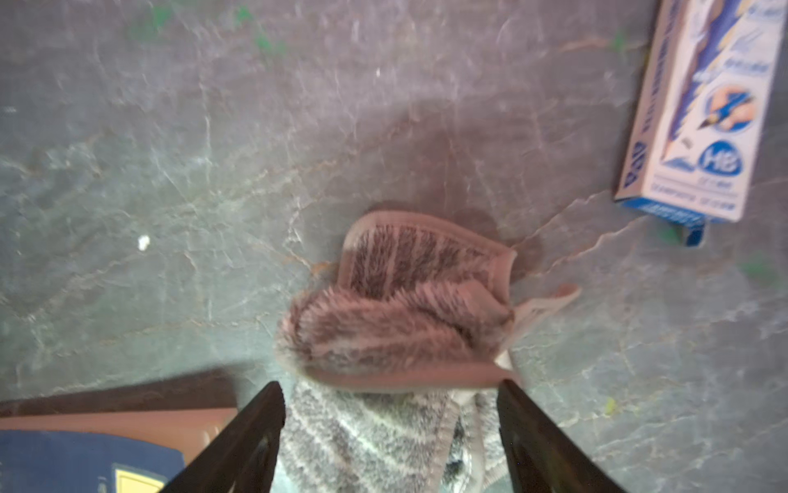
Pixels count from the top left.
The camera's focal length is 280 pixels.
For the fingers to line up with the cloth at 428,295, the hand should shift 1.5 centimetres to the right.
In image space, the end effector points at the cloth at 428,295 after moving up.
Projected onto the approach axis, the distance from the fingertips to the cloth at 428,295 comes to 2.8 centimetres.
